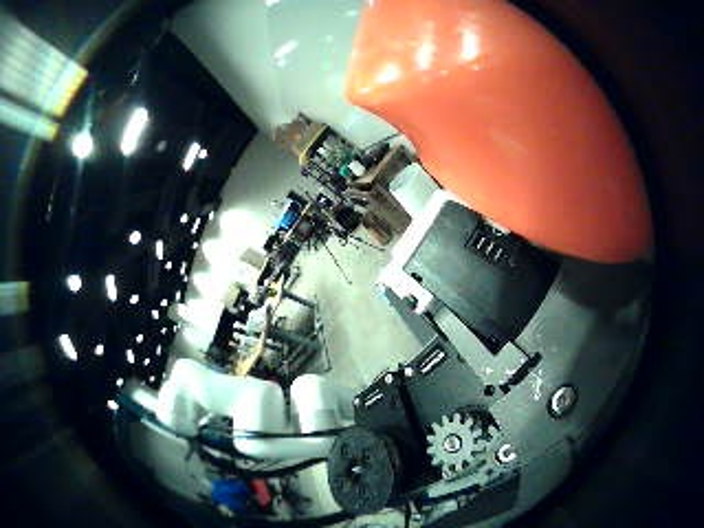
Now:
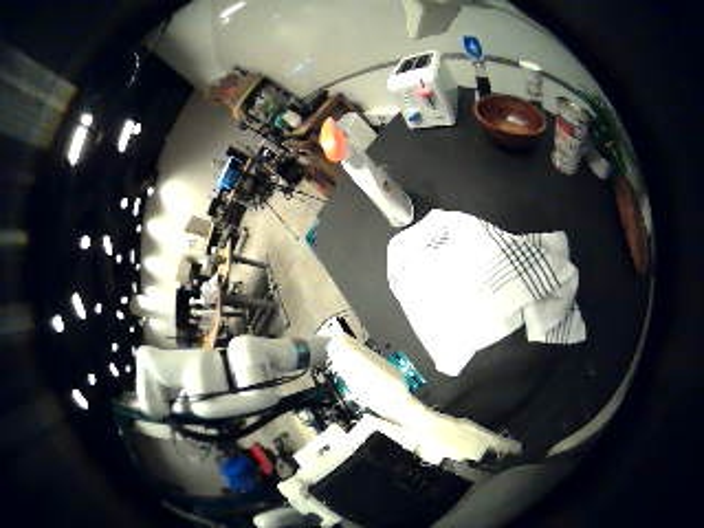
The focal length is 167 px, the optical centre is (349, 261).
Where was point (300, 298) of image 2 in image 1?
[345, 344]
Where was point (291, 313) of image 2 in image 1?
[334, 358]
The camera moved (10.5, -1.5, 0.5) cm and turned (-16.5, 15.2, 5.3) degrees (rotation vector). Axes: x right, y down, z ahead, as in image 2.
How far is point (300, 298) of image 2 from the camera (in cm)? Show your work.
Same point in image 1: (345, 344)
Lens distortion: small
Corrected for the turn = (345, 344) rotated by (16.5, -15.2, -5.3) degrees = (307, 294)
Disparity in x = 307 - 300 = 7 px, too small to triangulate
Depth by eye ≈ 182.1 cm
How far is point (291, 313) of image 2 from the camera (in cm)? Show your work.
Same point in image 1: (334, 358)
Lens distortion: too large to triangulate
Depth by eye ≈ 187.0 cm
